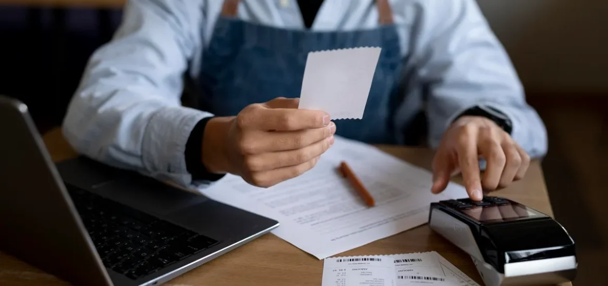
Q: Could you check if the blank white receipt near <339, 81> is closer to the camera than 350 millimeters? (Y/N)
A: N
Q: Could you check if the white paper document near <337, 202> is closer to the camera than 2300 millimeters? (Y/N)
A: Y
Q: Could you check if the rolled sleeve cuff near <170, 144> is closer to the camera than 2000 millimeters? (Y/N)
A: Y
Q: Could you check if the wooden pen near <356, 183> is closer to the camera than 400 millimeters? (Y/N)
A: N
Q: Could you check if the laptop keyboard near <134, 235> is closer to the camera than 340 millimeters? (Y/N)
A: N
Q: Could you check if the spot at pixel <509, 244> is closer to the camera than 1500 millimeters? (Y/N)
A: Y
